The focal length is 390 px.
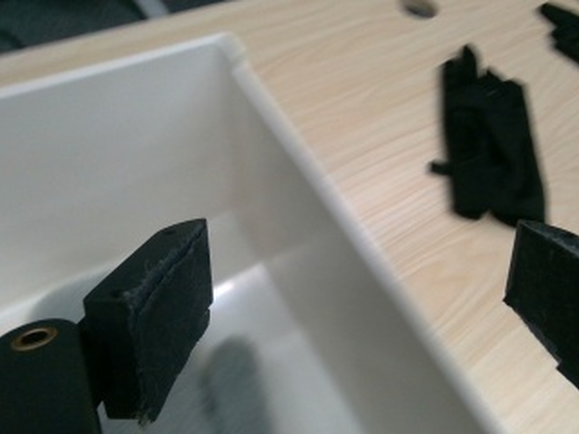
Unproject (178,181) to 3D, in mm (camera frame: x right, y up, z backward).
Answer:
(-66, 21, -244)

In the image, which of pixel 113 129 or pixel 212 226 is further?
pixel 212 226

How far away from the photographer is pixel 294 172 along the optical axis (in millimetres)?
185

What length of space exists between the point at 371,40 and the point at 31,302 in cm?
38.0

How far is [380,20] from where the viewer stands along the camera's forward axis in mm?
433

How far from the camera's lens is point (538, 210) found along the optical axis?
30.6 cm

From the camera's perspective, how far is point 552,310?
75 millimetres

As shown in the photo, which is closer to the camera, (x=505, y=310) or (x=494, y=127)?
(x=505, y=310)

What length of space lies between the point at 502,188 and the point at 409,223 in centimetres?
8.9

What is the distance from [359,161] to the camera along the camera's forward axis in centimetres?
33.5

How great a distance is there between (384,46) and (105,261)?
1.111 feet

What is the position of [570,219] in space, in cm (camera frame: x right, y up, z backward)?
(25.2, -0.2, -32.8)

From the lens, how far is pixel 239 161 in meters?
0.237

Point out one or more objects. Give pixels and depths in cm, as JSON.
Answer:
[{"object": "bin wall", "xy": [304, 208], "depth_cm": 19.3}]

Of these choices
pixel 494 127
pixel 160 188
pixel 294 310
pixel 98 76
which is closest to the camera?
pixel 98 76

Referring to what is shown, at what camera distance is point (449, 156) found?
340 mm

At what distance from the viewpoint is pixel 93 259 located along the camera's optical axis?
0.858 ft

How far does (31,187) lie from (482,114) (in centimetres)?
35.5
